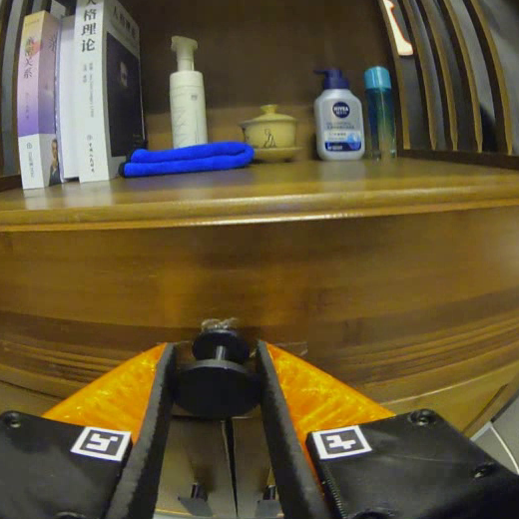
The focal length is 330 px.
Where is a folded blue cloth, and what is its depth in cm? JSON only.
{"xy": [188, 158], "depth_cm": 33.0}
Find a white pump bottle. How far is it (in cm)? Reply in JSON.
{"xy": [188, 95], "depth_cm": 36.8}
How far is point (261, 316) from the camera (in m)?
0.147
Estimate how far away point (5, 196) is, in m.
0.254
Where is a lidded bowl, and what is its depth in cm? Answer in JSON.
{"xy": [270, 133], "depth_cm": 38.2}
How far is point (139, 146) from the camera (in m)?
0.434
